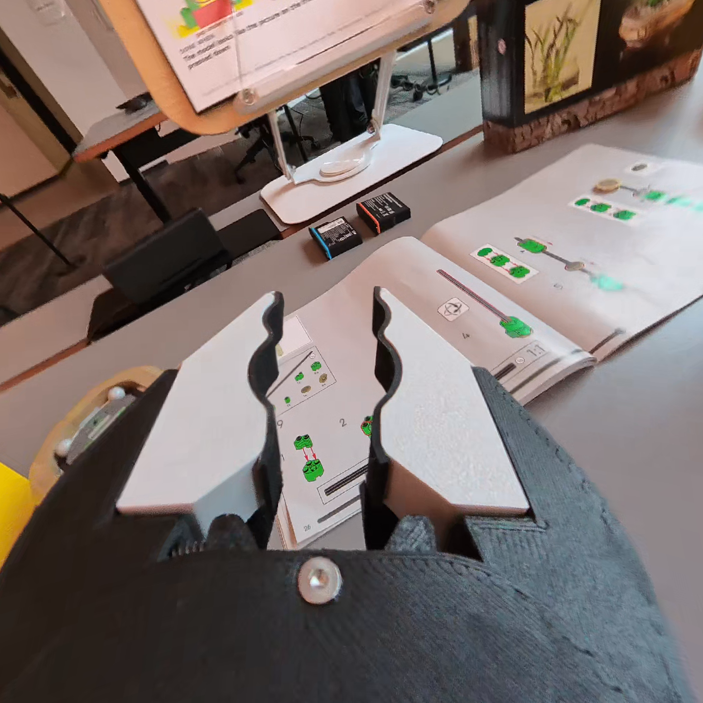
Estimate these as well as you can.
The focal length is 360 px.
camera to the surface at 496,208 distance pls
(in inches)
12.8 in, roughly.
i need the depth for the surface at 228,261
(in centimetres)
41.7 cm from the camera.
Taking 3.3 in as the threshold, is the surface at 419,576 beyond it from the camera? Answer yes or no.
No.
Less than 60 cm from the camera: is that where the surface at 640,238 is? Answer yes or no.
Yes.
